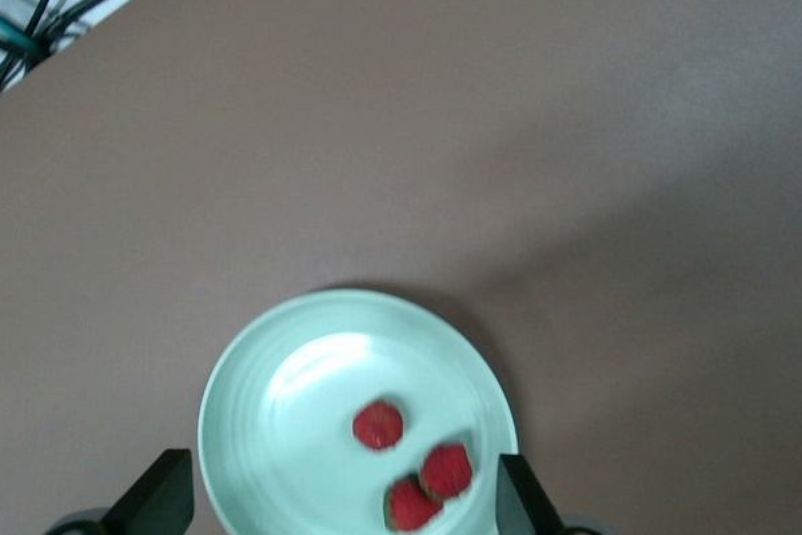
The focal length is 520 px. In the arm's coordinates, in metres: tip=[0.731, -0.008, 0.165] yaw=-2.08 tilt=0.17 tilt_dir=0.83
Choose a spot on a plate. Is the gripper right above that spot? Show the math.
Plate: at (268, 494)
Where the gripper would land: (404, 373)
Offset right in the picture ≈ -0.091 m
Offset up in the picture ≈ -0.083 m
Picture right, in the arm's axes = (cos(yaw), sin(yaw)) = (cos(-2.08), sin(-2.08)) = (-0.487, -0.873)
Picture up, in the arm's axes = (-sin(yaw), cos(yaw)) = (0.873, -0.487)
Move = offset right × picture right + offset up × picture up = -0.091 × (-0.487, -0.873) + (-0.083) × (0.873, -0.487) = (-0.028, 0.120) m
New position = tip + move = (0.731, -0.008) + (-0.028, 0.120) = (0.703, 0.112) m
Distance to move = √((-0.028)² + 0.120²) = 0.123 m
Lined up (within 0.02 m)? 0.123 ≥ 0.02, so no
